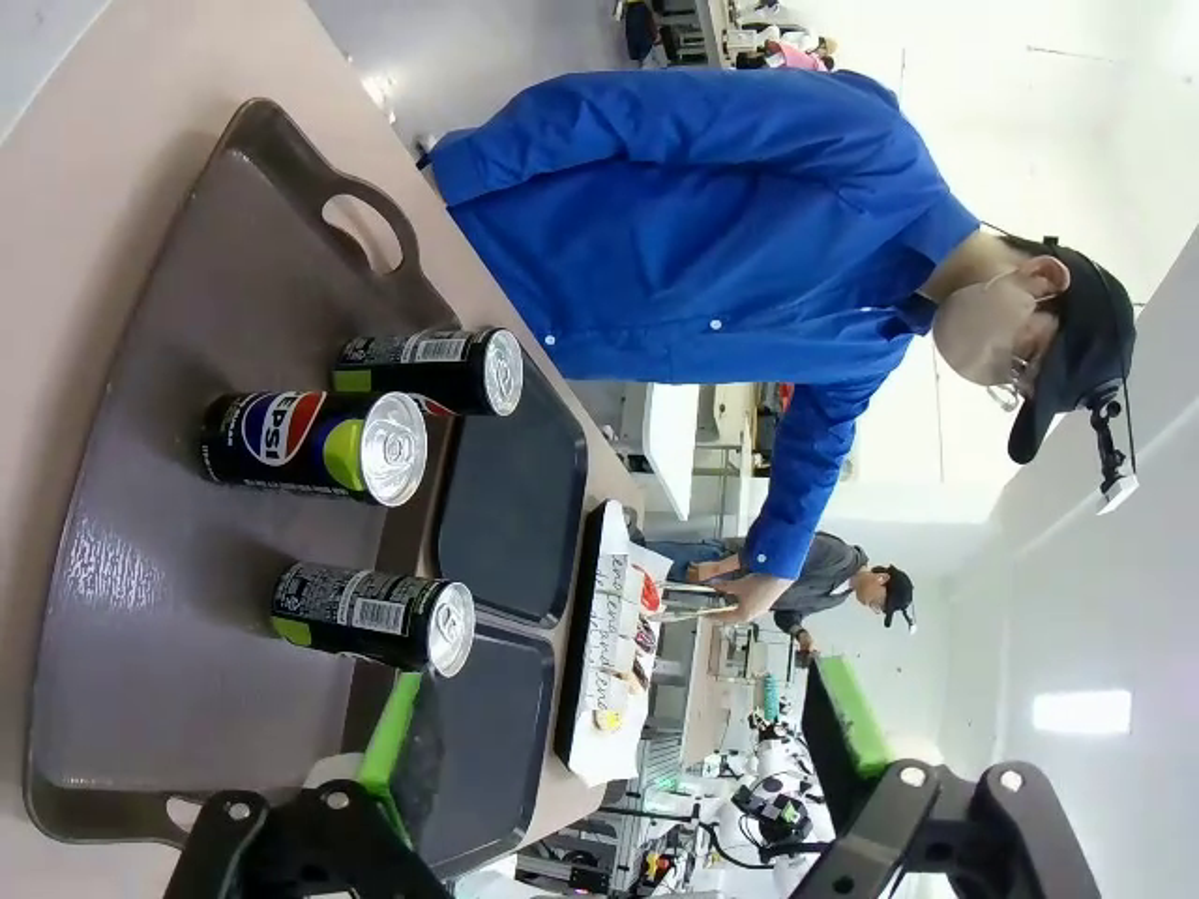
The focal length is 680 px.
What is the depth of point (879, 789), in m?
0.087
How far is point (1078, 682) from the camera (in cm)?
226.9
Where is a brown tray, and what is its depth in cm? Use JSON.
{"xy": [169, 693], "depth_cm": 28.9}
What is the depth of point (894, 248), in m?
0.675
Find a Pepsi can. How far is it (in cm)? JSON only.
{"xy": [459, 373], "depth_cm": 37.7}
